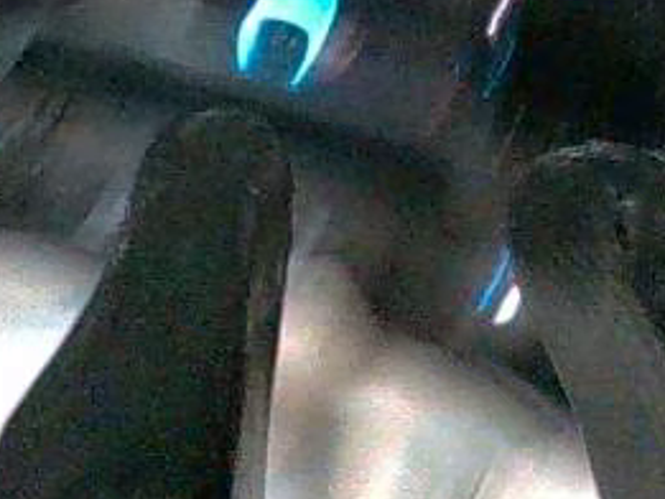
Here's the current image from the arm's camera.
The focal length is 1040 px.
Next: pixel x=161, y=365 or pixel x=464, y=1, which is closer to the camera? pixel x=161, y=365
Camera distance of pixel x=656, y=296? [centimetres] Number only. 7.4
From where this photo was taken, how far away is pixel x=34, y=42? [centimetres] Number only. 43.3
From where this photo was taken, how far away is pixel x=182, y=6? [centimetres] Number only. 43.6
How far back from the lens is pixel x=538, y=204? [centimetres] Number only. 9.5
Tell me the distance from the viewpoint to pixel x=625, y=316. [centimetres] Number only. 7.7
